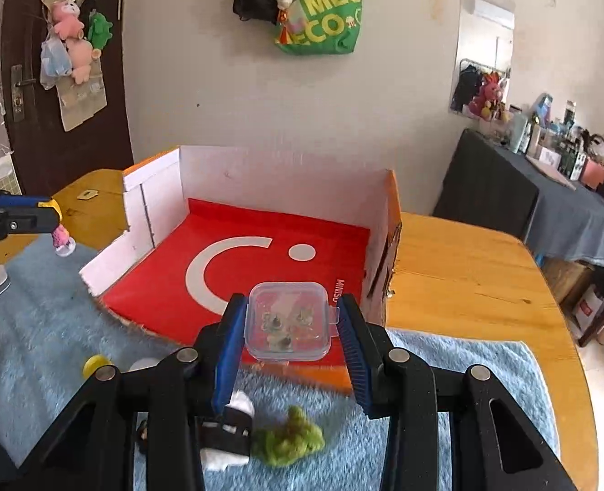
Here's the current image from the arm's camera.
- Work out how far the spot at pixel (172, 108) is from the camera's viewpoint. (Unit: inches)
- 49.0in
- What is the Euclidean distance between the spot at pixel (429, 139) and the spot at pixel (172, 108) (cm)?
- 129.8cm
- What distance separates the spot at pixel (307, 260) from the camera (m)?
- 0.323m
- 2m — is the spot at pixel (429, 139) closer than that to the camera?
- yes
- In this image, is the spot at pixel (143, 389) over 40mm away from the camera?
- yes
